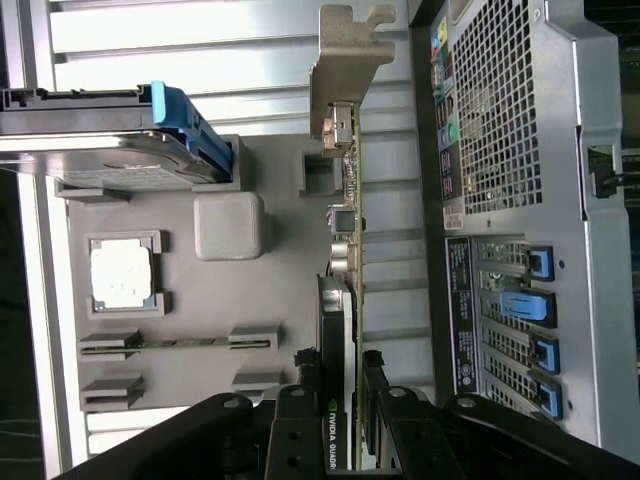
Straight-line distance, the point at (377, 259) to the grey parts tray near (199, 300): 5.7 inches.
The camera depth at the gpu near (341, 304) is 5.6 inches.
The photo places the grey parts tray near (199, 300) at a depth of 12.1 inches.
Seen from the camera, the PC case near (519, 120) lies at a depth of 7.4 inches.
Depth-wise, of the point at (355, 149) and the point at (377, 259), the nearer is the point at (355, 149).
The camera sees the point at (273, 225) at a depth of 12.1 inches.
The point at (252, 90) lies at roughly 12.2 inches from the camera.
